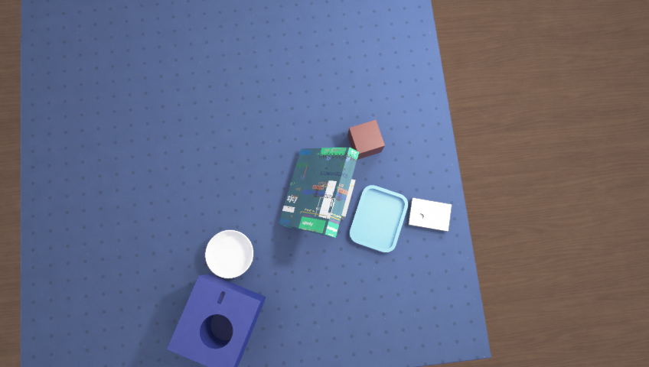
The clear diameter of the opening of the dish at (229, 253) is 8 centimeters.
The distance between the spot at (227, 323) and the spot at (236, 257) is 11 centimeters.
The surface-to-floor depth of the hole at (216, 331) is 7 centimeters.
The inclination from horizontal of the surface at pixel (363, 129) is 0°.
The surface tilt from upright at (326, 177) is 41°.
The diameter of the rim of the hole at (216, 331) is 5 centimeters.
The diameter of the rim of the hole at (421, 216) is 1 centimeter.
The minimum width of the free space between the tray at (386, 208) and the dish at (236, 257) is 17 centimeters.
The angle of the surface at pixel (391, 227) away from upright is 89°.
